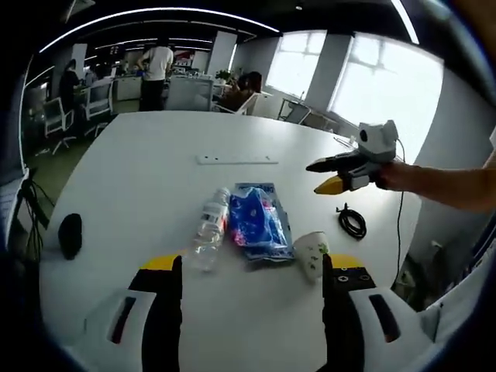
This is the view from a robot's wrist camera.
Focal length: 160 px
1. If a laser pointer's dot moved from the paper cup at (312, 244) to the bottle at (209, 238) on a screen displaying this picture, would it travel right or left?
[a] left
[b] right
a
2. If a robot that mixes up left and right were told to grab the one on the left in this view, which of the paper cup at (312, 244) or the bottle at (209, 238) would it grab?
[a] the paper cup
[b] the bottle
a
